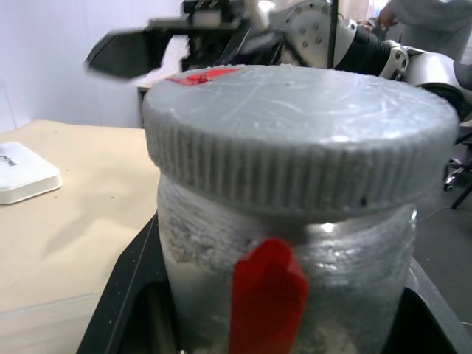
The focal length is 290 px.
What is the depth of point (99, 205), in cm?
36.9
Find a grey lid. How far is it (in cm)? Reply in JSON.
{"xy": [279, 139], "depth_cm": 5.1}
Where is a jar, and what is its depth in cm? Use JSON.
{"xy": [315, 158], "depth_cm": 5.1}
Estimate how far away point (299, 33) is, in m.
0.252
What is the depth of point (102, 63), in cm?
16.5
